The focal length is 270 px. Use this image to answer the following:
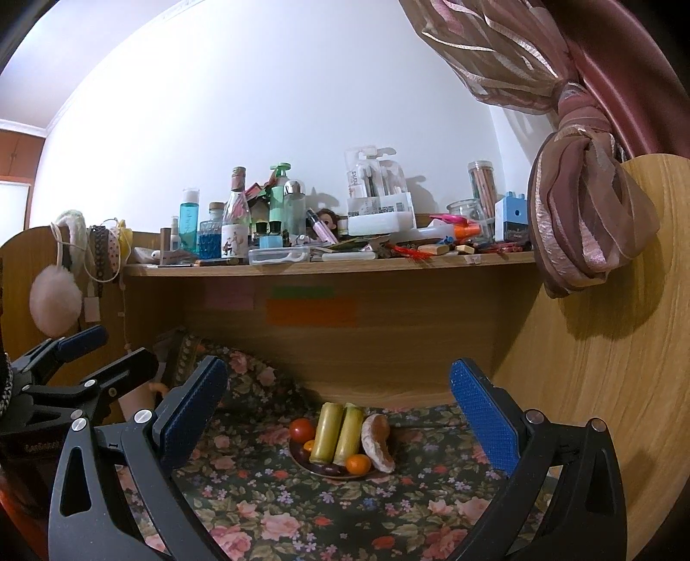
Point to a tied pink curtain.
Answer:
(587, 207)

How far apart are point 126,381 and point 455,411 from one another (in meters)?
0.582

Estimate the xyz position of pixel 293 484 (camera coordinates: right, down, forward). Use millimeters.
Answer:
(-70, 311, 329)

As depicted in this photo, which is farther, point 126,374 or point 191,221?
point 191,221

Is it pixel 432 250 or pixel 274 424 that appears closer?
pixel 432 250

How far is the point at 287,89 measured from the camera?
55.0cm

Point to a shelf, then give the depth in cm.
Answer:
(328, 266), 34.8 cm

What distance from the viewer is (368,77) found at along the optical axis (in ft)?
1.689

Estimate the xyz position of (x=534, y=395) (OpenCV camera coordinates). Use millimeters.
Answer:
(311, 173, 308)

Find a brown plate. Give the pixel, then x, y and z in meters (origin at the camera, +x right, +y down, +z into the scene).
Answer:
[345, 476], at (0.012, 0.289, 0.331)

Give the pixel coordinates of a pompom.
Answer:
(54,298)

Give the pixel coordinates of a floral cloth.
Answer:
[302, 518]

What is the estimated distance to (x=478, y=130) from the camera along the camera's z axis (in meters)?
0.487

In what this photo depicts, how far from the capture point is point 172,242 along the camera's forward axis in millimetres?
444

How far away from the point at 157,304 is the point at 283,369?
35.2cm

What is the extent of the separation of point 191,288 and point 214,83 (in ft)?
2.075

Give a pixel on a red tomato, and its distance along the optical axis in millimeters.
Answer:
[301,430], 418 millimeters

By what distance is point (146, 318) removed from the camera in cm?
49.8

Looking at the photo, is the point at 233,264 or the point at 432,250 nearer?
the point at 432,250

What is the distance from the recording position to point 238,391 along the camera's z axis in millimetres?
497

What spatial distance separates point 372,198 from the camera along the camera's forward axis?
48.4 cm

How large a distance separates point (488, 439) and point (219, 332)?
0.668m

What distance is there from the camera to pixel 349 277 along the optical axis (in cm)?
56.0
